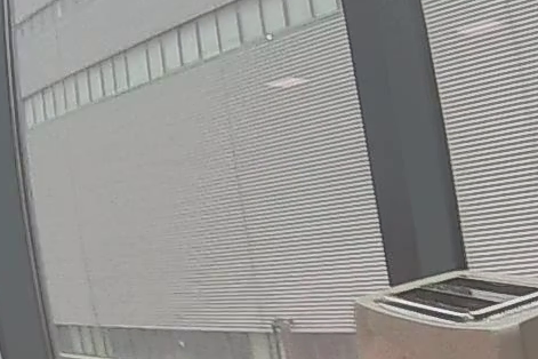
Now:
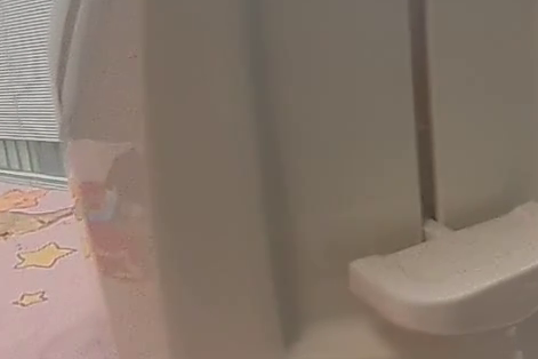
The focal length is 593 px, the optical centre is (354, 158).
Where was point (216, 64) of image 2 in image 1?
out of view
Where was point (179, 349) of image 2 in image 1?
out of view
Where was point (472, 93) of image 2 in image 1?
out of view
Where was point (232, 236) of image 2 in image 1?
out of view
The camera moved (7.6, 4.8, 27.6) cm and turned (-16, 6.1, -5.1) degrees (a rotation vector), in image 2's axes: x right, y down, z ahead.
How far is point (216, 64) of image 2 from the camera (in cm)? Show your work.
Match in image 1: out of view, so can't triangulate
Estimated depth: about 9.9 cm
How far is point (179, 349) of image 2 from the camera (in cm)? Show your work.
Match in image 1: out of view, so can't triangulate
Estimated depth: about 10.6 cm
